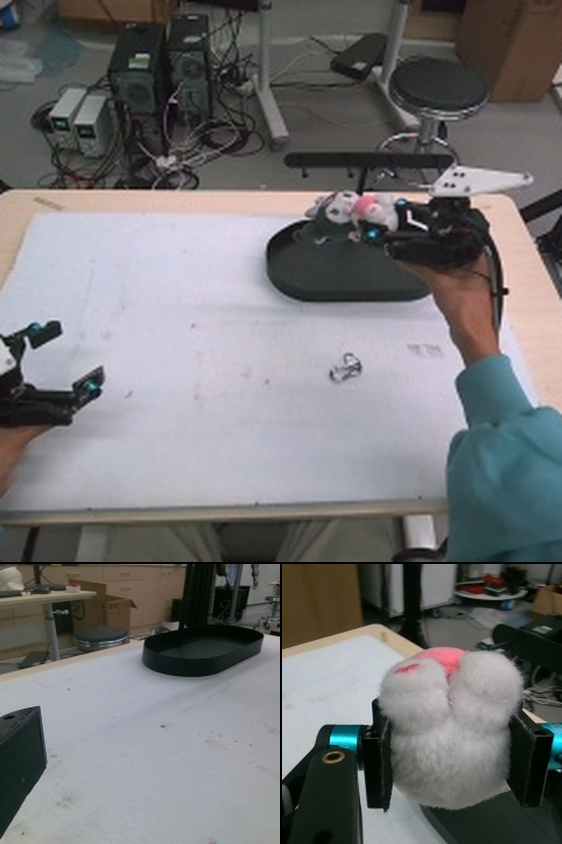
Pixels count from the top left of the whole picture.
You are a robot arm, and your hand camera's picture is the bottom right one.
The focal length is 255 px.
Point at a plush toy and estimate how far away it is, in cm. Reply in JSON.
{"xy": [450, 733], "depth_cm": 8.4}
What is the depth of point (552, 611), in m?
2.254
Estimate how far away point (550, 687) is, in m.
1.571
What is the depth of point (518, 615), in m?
2.563
